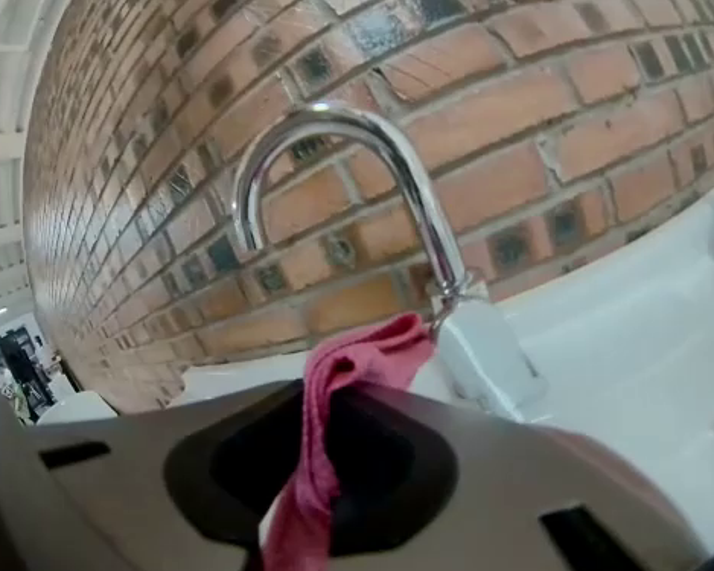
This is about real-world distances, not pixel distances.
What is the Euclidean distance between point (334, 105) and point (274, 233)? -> Roughly 16.6 cm in a straight line.
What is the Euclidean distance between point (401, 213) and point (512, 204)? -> Roughly 10.8 cm in a straight line.
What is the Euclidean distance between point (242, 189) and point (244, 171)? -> Roughly 1.3 cm in a straight line.
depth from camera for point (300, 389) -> The depth is 9.9 cm.
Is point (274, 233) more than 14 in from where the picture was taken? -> nope
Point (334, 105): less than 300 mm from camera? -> yep
